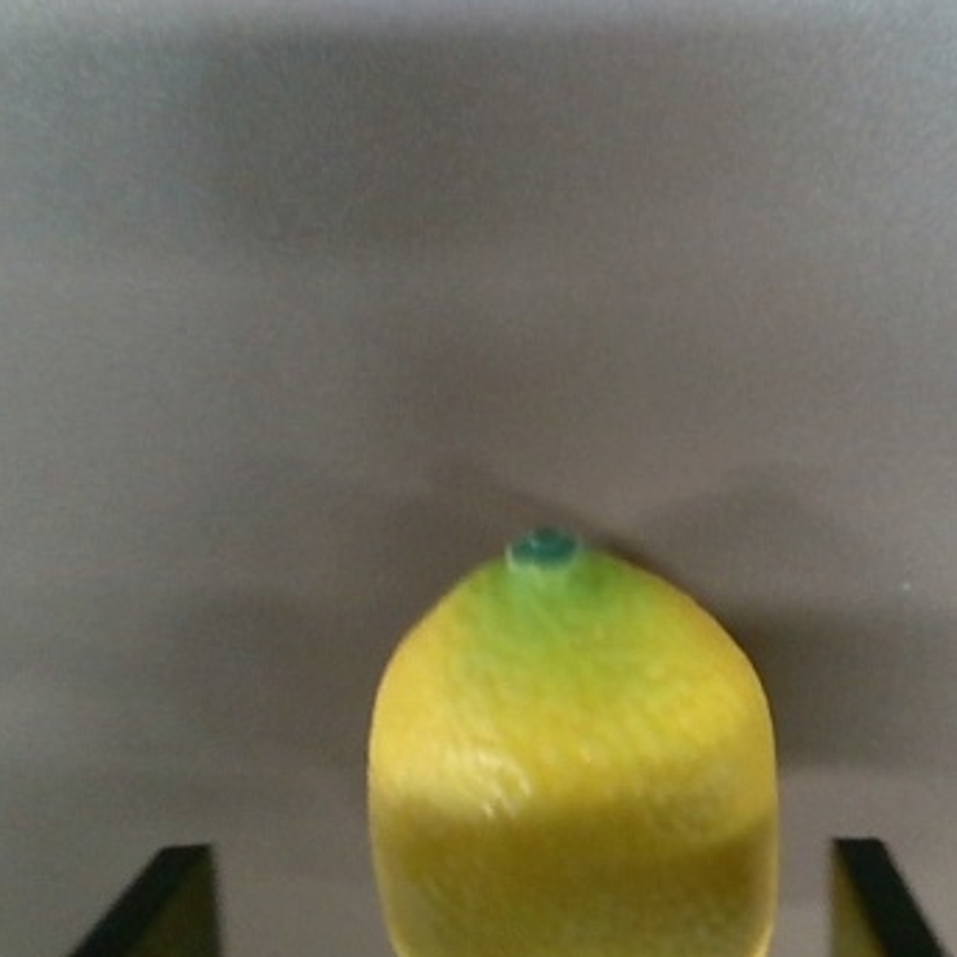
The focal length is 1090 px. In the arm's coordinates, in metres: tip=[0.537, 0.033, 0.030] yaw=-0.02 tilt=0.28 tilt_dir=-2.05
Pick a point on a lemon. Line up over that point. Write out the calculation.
Lemon: pixel (569, 754)
Where the gripper would land: (526, 860)
Error right in the picture ≈ 0.010 m
Error up in the picture ≈ 0.033 m
Picture right, in the arm's axes = (cos(yaw), sin(yaw)) = (cos(-0.02), sin(-0.02)) = (1.000, -0.020)
Picture up, in the arm's axes = (-sin(yaw), cos(yaw)) = (0.020, 1.000)
Move = error right × picture right + error up × picture up = 0.010 × (1.000, -0.020) + 0.033 × (0.020, 1.000) = (0.011, 0.033) m
New position = tip + move = (0.537, 0.033) + (0.011, 0.033) = (0.548, 0.066) m
Length of the move = √(0.011² + 0.033²) = 0.035 m
Lined up already (within 0.02 m)? 0.035 ≥ 0.02, so no
